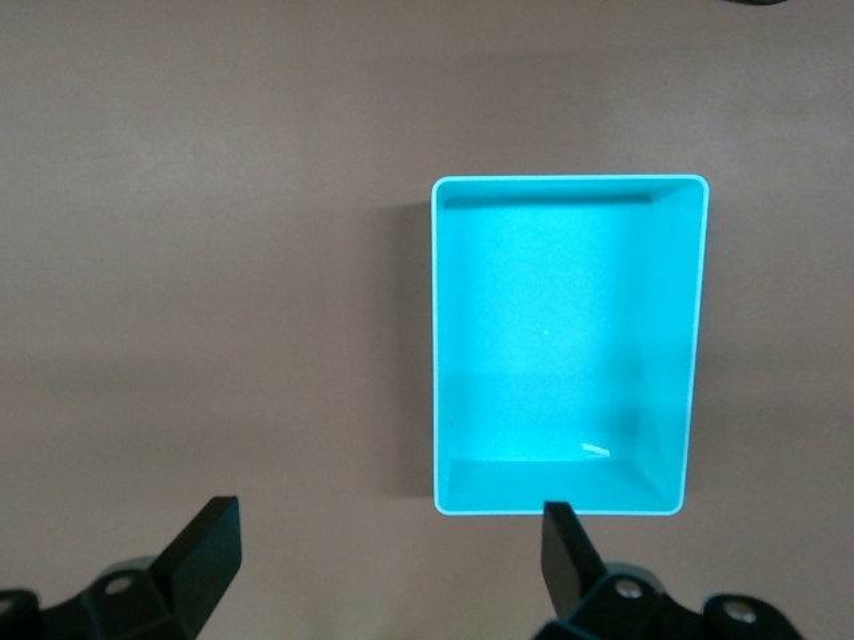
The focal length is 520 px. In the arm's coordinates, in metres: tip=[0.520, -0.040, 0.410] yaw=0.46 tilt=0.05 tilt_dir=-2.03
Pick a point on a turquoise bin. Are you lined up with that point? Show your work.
Turquoise bin: at (567, 276)
Where the gripper would land: (432, 321)
Offset right in the image ≈ 0.144 m
Offset up in the image ≈ 0.048 m
Image right, in the arm's axes = (cos(yaw), sin(yaw)) = (cos(0.46), sin(0.46)) = (0.896, 0.444)
Image up, in the arm's axes = (-sin(yaw), cos(yaw)) = (-0.444, 0.896)
Move = offset right × image right + offset up × image up = 0.144 × (0.896, 0.444) + 0.048 × (-0.444, 0.896) = (0.108, 0.107) m
New position = tip + move = (0.520, -0.040) + (0.108, 0.107) = (0.628, 0.067) m
Distance to move = √(0.108² + 0.107²) = 0.152 m
Lined up (within 0.02 m)? 0.152 ≥ 0.02, so no
